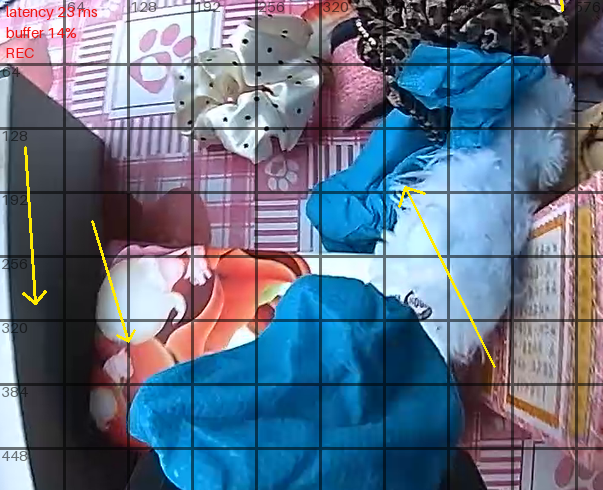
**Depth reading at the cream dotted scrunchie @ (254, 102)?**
24.3cm

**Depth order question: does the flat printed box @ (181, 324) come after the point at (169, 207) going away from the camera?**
no

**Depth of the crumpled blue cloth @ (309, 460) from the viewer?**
6.8cm

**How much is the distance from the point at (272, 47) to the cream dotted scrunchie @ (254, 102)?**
2.8cm

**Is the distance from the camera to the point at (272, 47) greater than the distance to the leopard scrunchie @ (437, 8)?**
yes

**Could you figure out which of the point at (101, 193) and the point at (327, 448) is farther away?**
the point at (101, 193)

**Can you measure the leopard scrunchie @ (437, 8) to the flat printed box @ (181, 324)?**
16.9cm

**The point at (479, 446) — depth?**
24.8cm

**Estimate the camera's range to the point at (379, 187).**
22.0cm

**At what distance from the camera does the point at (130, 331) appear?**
20.9cm

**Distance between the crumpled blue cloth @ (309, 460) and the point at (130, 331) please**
15.9cm

